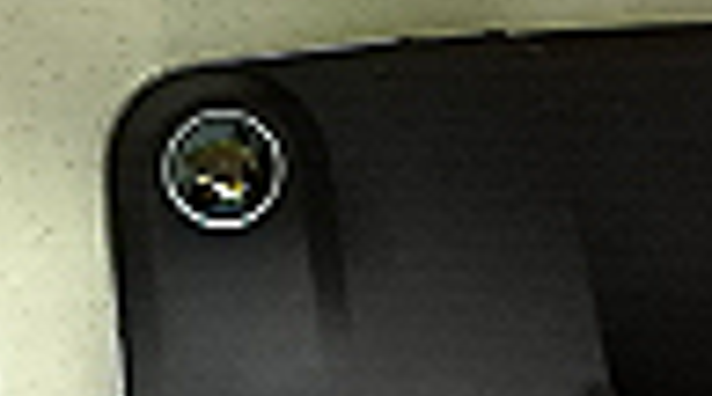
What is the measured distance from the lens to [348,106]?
1.046 ft

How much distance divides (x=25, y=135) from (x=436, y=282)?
16.12 inches

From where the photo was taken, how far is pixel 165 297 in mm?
300

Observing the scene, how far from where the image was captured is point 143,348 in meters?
0.298

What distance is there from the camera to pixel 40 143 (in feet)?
1.860

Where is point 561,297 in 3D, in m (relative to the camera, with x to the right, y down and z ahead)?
(0.100, 0.048, 0.323)

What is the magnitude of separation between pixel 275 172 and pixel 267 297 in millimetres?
56

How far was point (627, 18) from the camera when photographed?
671mm

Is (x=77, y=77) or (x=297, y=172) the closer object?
(x=297, y=172)

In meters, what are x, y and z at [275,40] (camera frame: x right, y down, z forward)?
(-0.073, -0.143, 0.601)

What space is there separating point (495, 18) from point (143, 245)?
0.458m

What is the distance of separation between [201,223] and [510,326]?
15.1 centimetres

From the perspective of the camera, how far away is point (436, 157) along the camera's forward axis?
32.3 cm

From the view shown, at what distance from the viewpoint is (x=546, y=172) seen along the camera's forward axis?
33.1 centimetres

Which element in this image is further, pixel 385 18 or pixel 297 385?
pixel 385 18

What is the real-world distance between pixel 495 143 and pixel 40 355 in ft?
1.408

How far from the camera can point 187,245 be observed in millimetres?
302

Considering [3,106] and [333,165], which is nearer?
[333,165]

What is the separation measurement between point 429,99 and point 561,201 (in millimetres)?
84

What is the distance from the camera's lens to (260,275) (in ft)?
1.003

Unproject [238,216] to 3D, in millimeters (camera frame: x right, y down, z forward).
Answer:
(-52, 8, 299)
